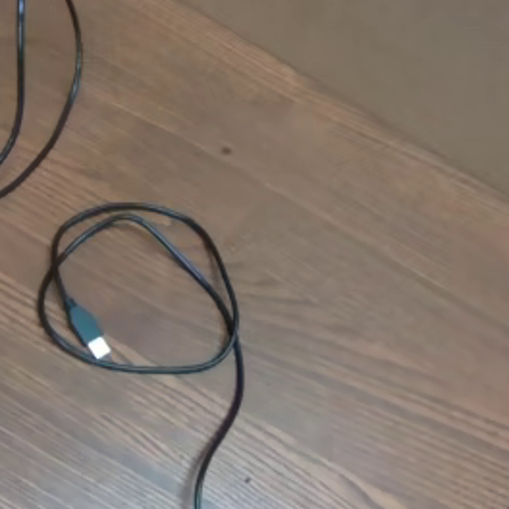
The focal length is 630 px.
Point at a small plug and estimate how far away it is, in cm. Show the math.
Position in the image: (85, 328)
Opposite edges: (67, 300), (106, 358)
Size in the image = √((106 − 67)² + (358 − 300)²) = 70 px
True size ≈ 5.1 cm
Depth = focal length × true size ÷ size in the image = 630 × 5.1 ÷ 70 = 45.9 cm
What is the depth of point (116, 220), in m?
0.508
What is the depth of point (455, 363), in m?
0.546
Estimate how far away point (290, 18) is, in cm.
62.1
